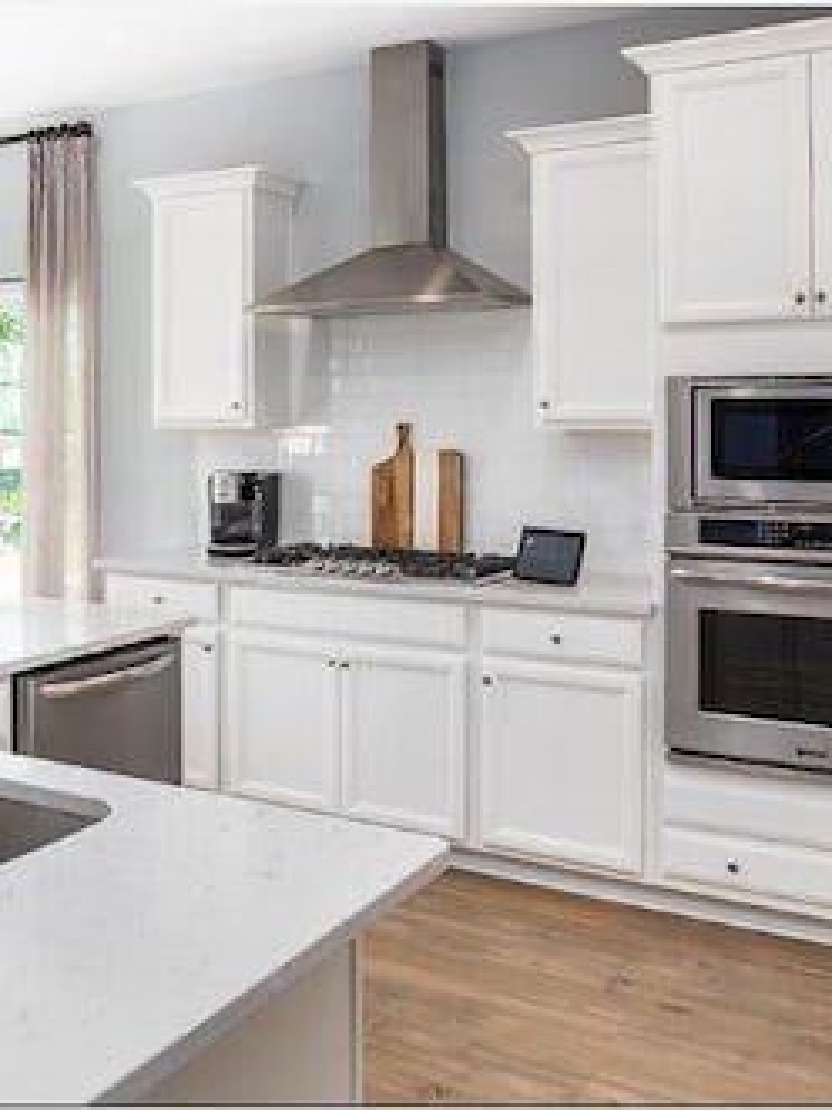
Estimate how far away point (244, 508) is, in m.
4.816
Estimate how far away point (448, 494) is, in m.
4.561
